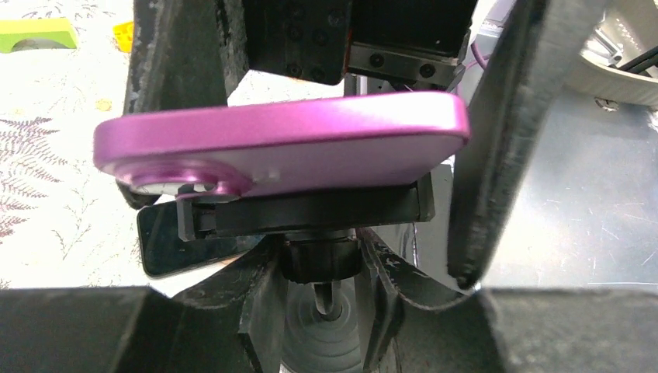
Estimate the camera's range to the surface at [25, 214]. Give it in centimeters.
30.0 centimeters
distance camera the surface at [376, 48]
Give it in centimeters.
13.2 centimeters
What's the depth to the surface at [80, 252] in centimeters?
29.2 centimeters
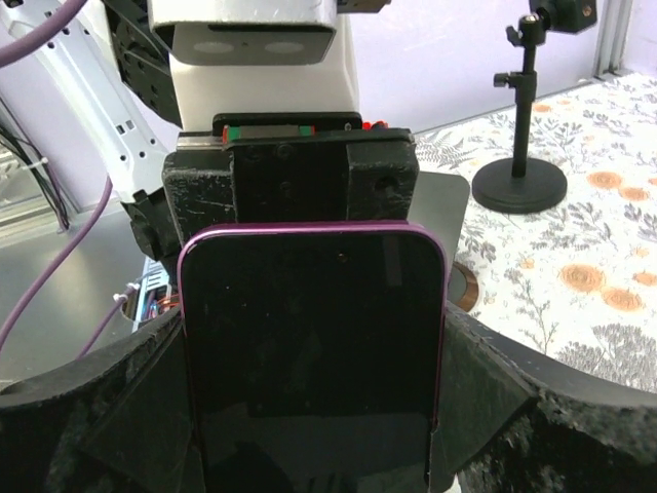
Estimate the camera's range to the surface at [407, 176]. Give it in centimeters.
13.7 centimeters
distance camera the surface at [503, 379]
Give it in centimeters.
8.5 centimeters
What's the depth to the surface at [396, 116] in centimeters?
82.2 centimeters
